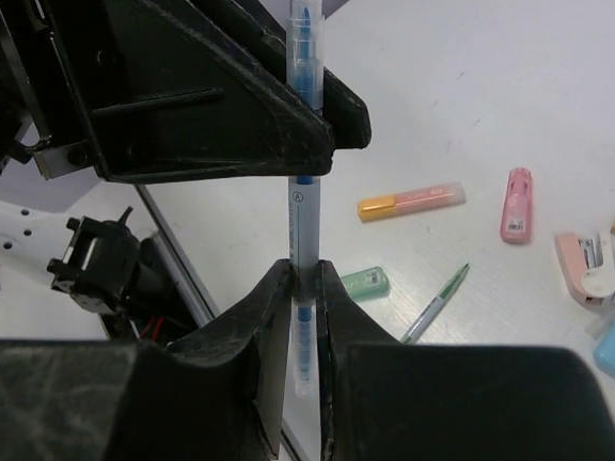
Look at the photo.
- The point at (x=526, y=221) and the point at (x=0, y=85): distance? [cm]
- 41.1 cm
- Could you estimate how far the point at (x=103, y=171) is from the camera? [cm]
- About 14.0 cm from the camera.
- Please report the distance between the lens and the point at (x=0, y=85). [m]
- Estimated at 0.180 m.
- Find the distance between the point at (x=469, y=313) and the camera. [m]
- 0.388 m or so.
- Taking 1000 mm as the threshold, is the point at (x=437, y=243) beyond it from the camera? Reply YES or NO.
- NO
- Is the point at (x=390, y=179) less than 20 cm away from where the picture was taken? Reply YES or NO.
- NO
